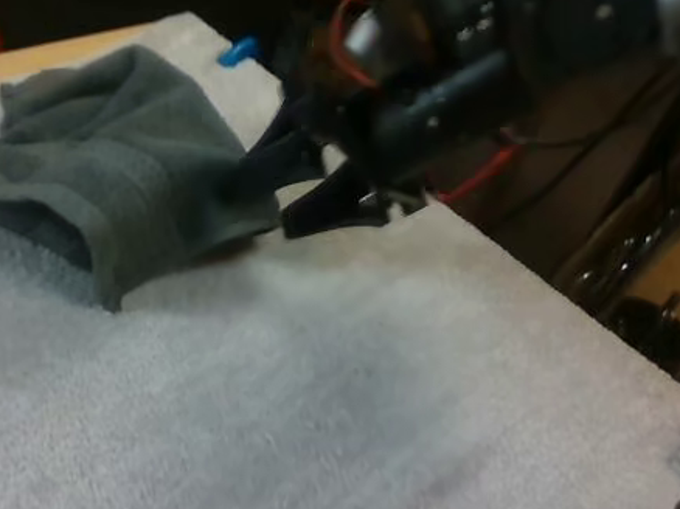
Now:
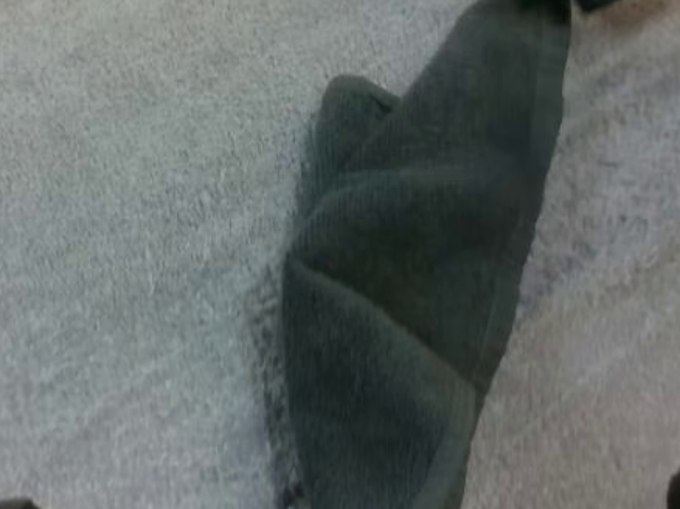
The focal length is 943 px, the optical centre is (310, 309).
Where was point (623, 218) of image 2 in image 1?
out of view
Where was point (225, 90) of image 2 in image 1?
out of view
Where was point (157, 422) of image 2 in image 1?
out of view
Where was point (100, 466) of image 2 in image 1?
out of view
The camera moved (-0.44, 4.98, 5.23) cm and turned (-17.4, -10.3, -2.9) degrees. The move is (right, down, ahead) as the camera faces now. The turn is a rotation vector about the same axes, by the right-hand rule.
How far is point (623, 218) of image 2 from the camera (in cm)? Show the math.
In image 1: out of view, so can't triangulate
Depth by eye ≈ 41.9 cm
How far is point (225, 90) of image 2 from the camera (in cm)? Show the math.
In image 1: out of view, so can't triangulate
Depth by eye ≈ 43.1 cm
